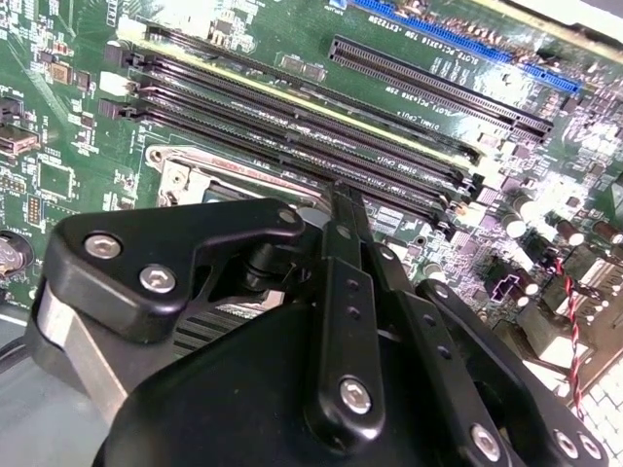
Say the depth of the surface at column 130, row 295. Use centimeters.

6.7 cm.

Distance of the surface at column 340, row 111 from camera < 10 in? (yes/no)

Yes.

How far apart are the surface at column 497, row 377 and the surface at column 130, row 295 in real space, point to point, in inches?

3.5 in.

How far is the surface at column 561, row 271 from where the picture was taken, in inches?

6.1 in.

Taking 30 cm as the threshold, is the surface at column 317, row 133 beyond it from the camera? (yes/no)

No.

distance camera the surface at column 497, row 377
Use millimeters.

97 mm.

